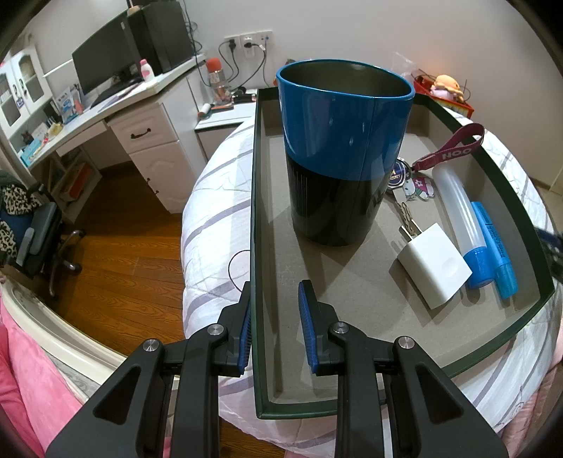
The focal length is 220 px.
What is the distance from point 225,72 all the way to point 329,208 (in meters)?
1.21

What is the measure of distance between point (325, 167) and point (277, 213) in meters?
0.09

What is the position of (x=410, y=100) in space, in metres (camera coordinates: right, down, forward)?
(0.054, -0.052, 0.063)

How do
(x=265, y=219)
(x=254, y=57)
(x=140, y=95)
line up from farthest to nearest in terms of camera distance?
(x=254, y=57), (x=140, y=95), (x=265, y=219)

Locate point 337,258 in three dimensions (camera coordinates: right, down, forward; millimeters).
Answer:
(44, 19, 149)

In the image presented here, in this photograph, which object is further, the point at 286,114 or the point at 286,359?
the point at 286,359

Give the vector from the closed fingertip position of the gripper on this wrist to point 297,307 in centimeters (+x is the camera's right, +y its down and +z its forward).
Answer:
(1.4, 1.4, 0.4)

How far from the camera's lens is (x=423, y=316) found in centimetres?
11.6

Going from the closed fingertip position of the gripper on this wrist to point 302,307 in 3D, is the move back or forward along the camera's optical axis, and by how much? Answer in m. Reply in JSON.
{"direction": "back", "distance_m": 0.030}

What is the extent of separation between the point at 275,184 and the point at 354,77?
11.8 cm

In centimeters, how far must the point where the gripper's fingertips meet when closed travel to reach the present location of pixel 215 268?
5.1

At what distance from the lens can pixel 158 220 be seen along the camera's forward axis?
114.5cm

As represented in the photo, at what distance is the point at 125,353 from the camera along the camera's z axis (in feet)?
2.41

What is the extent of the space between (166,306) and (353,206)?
98.7cm

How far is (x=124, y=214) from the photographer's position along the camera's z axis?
1230mm

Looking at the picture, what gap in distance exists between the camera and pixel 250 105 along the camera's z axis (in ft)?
2.91

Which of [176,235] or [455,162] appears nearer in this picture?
[455,162]

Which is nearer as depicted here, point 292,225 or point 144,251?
point 292,225

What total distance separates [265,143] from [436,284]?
0.690ft

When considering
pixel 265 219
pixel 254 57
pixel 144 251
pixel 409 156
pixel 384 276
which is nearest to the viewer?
pixel 384 276

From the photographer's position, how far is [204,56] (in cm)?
81.2

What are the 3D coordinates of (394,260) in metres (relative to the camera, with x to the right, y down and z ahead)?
(0.088, 0.021, 0.142)

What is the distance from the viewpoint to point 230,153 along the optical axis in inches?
9.24

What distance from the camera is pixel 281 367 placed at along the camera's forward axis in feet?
0.37

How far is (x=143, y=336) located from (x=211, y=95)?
1.23 metres

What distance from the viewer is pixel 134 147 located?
74.9 centimetres

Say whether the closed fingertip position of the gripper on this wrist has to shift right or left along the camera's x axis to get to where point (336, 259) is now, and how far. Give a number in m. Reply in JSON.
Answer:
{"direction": "right", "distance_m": 0.043}
